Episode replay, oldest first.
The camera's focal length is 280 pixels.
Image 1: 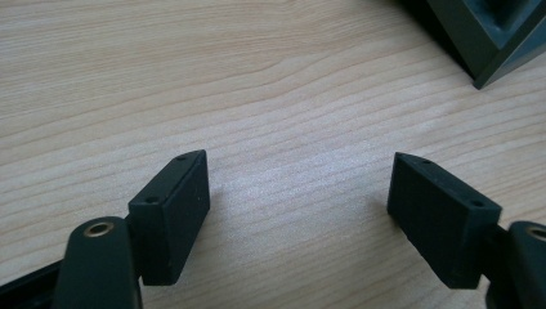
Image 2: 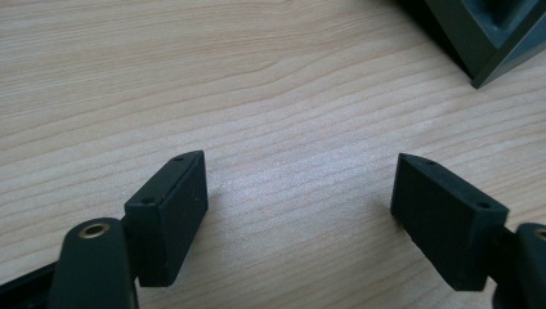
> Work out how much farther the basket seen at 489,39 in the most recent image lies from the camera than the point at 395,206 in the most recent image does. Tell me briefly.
About 2.1 centimetres.
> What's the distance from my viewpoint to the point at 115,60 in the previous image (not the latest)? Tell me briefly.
The camera is 14.5 centimetres from the point at 115,60 in the previous image (not the latest).
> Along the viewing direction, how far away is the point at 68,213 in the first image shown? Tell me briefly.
About 10.7 centimetres from the camera.
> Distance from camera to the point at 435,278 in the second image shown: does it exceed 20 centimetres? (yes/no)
No.
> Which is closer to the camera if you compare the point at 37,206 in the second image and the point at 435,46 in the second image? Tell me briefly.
The closer one is the point at 37,206 in the second image.
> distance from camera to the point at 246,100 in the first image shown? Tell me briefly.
Looks like 13.4 centimetres.
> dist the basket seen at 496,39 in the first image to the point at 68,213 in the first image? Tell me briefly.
Around 19.5 centimetres, point to point.
